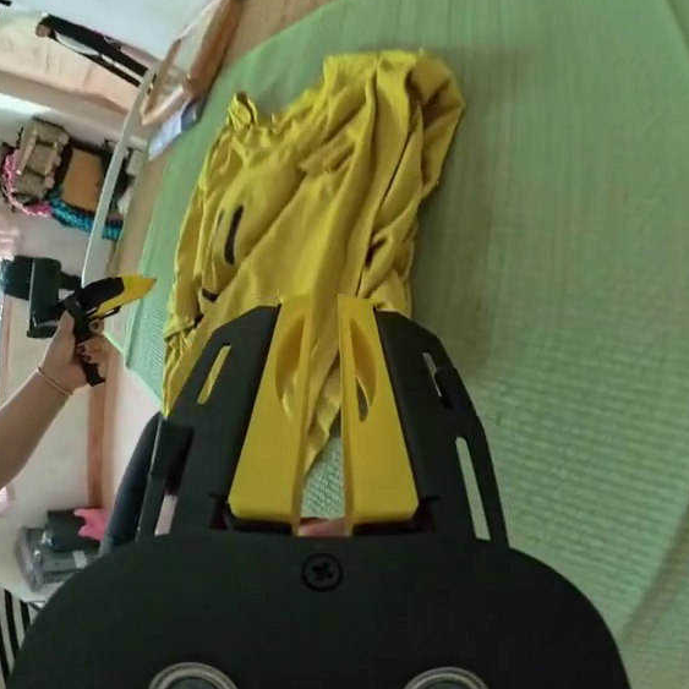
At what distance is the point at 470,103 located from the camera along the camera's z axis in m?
0.23

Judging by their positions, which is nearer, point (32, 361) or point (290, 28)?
point (290, 28)

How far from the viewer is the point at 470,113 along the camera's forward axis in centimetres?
23.4

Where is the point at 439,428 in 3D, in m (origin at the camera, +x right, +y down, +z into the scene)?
(0.022, 0.020, 0.077)

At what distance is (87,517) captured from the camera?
2.32 metres

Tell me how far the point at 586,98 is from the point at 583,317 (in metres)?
0.16

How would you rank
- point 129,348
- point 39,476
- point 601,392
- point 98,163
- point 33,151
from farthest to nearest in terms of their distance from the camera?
1. point 39,476
2. point 98,163
3. point 33,151
4. point 129,348
5. point 601,392

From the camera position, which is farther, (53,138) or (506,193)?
(53,138)

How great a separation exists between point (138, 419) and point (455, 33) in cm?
269.1

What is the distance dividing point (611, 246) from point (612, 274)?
0.72 inches

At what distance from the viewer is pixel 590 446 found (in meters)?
0.18

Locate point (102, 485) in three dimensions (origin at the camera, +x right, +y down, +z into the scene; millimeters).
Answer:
(-2360, 1465, 2737)

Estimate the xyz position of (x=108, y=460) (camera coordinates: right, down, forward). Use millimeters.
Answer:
(-2173, 1145, 2649)

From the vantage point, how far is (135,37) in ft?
2.31

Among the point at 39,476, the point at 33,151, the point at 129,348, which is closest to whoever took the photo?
the point at 129,348

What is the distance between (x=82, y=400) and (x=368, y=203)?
11.260 feet

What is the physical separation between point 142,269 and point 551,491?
841 millimetres

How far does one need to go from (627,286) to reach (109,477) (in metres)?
3.63

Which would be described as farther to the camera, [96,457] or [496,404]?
[96,457]

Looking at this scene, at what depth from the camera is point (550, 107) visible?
0.19 m

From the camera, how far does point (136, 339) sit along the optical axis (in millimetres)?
684

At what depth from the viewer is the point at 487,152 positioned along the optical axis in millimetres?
227

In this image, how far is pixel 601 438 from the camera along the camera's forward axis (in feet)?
0.59
